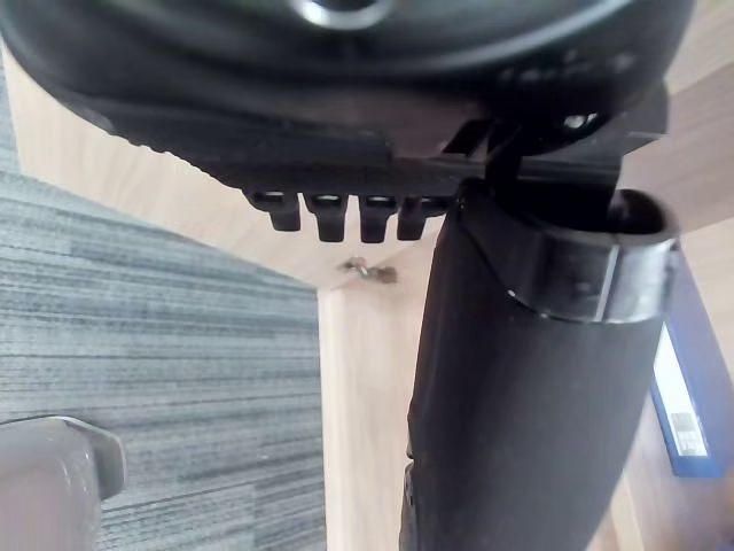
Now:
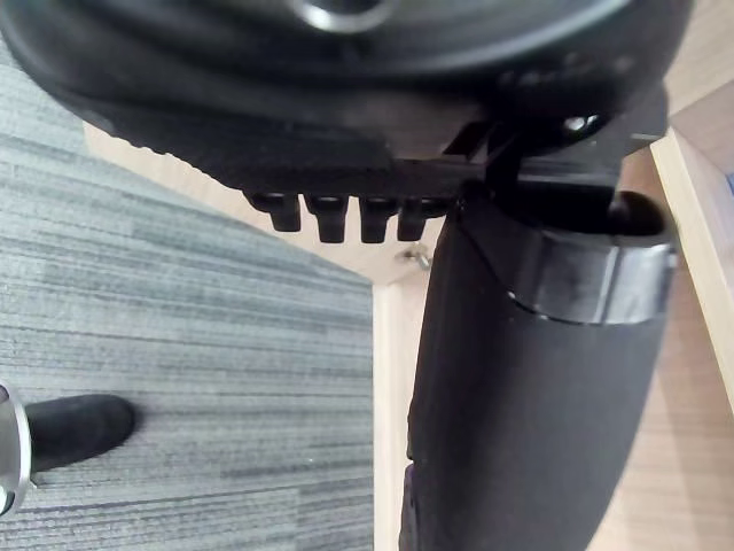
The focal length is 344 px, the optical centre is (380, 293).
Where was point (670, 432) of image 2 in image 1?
hidden
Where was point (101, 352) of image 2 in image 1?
[47, 373]
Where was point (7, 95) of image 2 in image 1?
out of view
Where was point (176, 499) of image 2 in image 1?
[135, 506]
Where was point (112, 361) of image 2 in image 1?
[60, 380]
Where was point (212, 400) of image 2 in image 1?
[165, 410]
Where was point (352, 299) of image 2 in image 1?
[298, 304]
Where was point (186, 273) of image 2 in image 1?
[129, 289]
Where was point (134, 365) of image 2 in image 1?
[82, 383]
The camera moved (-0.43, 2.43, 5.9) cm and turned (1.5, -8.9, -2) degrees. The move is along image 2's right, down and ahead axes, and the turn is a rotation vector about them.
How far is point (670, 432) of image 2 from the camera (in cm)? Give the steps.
Same point in image 1: hidden, so can't triangulate
Estimated depth ~ 27.5 cm
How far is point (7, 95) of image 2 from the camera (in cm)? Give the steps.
Same point in image 1: out of view, so can't triangulate
Estimated depth ~ 44.4 cm
